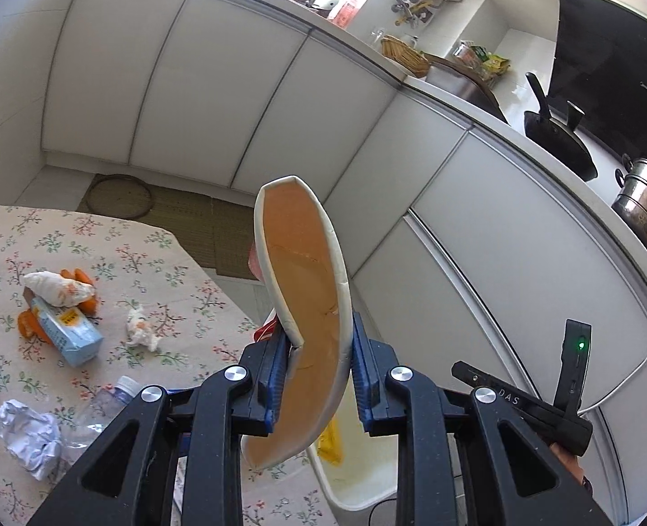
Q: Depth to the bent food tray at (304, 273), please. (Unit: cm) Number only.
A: 11.6
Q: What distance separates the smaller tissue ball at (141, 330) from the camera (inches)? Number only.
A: 10.9
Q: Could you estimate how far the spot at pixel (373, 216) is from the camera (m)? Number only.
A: 0.924
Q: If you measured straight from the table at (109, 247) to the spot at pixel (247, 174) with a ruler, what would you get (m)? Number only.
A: 0.695
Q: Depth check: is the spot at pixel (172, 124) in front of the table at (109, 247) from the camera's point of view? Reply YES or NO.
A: NO.
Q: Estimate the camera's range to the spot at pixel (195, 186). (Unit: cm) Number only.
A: 94.0
